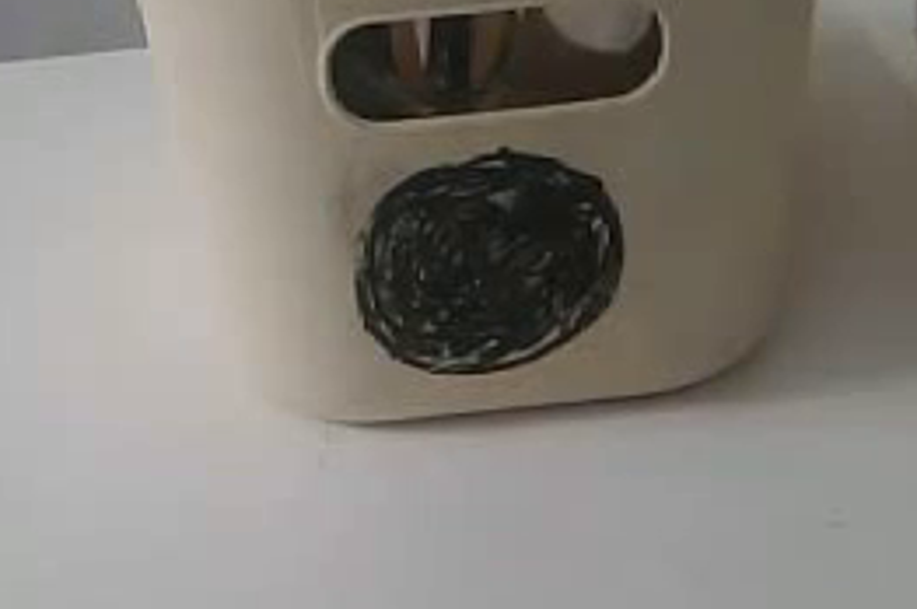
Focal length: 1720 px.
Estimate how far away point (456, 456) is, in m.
0.461
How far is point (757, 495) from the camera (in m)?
0.435
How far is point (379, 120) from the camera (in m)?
0.408
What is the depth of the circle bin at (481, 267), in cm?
39.5
